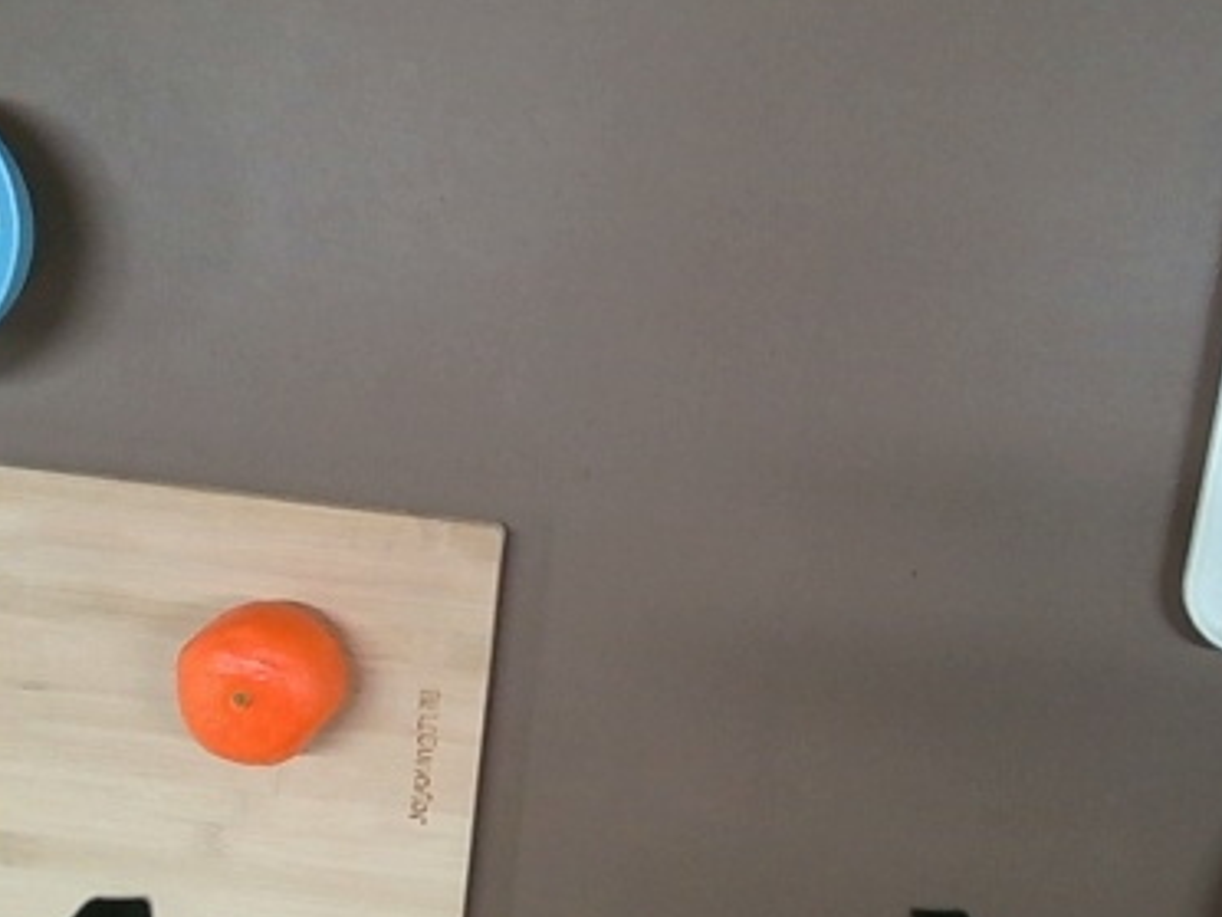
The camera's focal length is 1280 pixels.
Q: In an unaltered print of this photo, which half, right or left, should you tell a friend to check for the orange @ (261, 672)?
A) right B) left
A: B
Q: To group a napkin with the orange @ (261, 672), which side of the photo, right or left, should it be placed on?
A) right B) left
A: B
